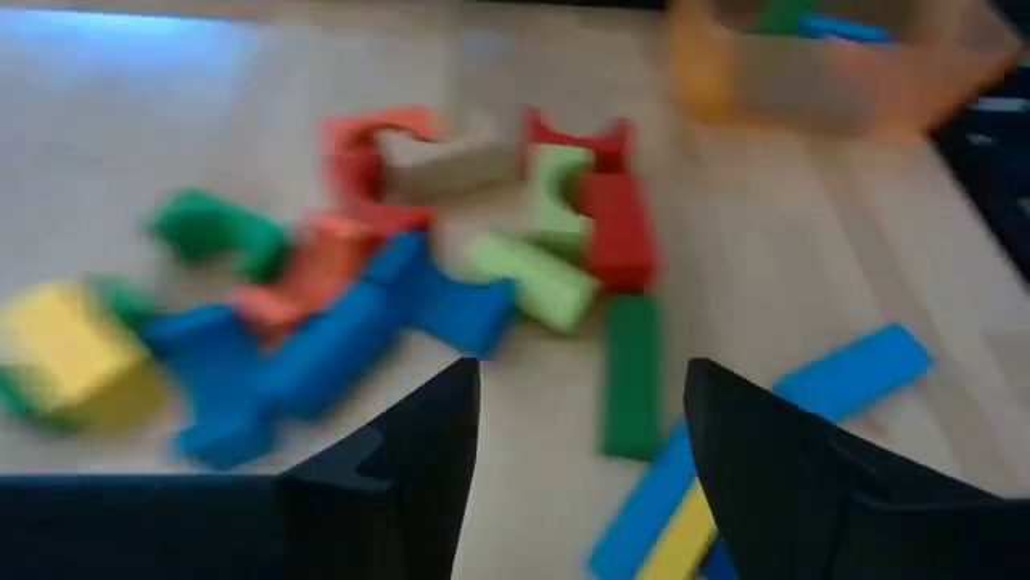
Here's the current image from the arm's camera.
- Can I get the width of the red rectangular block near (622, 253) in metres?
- ~0.030m
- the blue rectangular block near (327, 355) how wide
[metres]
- ~0.032m
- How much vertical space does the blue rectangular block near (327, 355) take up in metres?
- ~0.028m
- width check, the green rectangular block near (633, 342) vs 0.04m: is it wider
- No
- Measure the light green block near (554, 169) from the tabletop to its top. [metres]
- ~0.031m
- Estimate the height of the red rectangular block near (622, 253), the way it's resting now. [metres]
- ~0.030m
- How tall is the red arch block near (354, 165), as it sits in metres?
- ~0.030m
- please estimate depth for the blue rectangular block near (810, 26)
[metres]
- ~0.360m
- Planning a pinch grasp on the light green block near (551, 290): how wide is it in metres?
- ~0.025m
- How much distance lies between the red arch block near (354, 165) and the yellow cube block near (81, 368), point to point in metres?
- ~0.142m
